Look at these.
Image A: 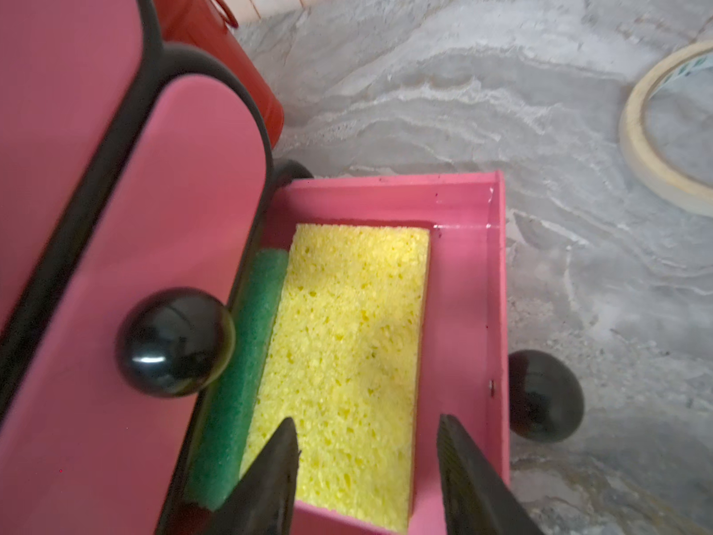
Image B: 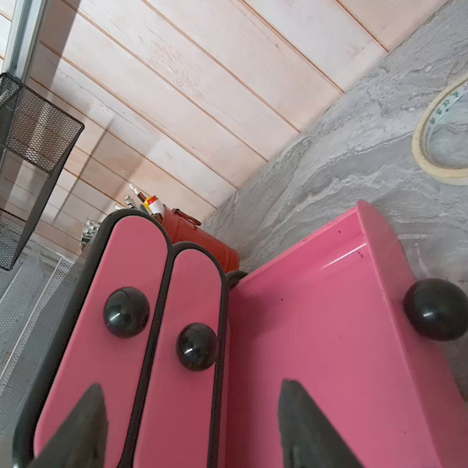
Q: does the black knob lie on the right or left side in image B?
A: Left
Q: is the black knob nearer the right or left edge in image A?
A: Left
